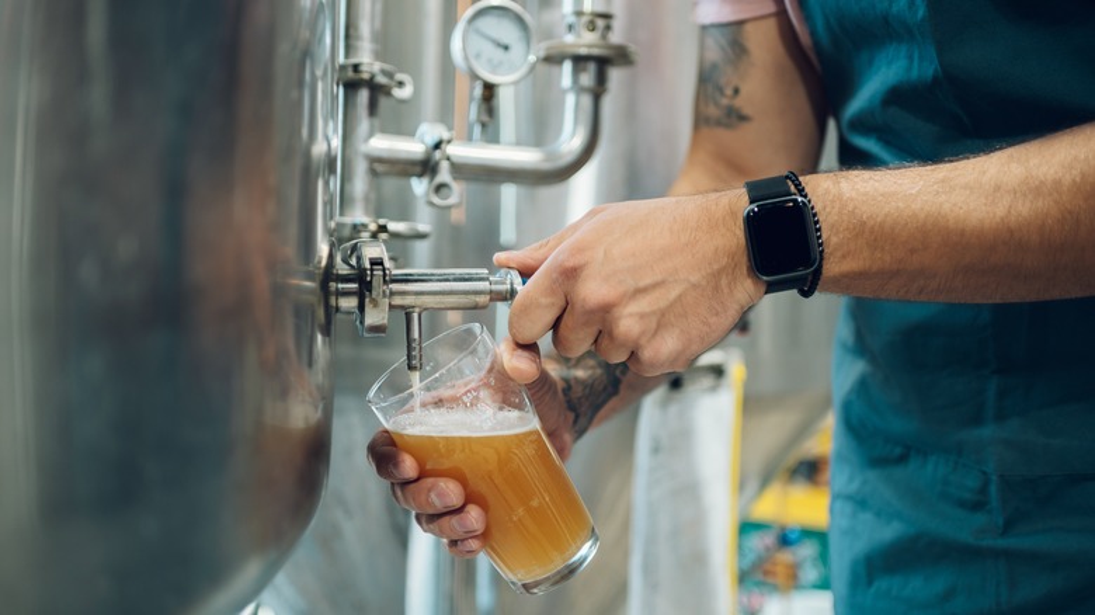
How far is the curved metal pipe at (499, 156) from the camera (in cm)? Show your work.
Endpoints: (369, 167), (606, 77)
Physical size ≈ 26.9 cm
Apparent size = sqrt((606 - 369)^2 + (167 - 77)^2) = 254 px
Focal length ≈ 1060 px
Depth = focal length * physical size / apparent size = 1060 * 26.9 / 254 = 112.3 cm
